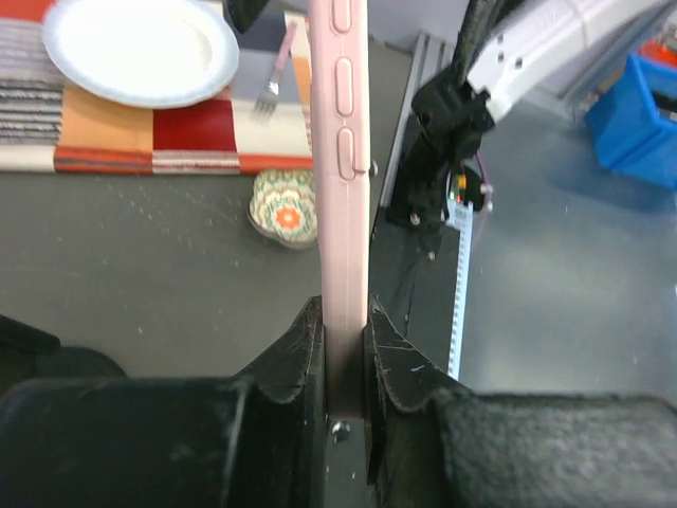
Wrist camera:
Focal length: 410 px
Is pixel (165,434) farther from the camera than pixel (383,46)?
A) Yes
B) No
B
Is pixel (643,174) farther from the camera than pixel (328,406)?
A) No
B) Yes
B
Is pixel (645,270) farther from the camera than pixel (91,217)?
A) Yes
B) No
A
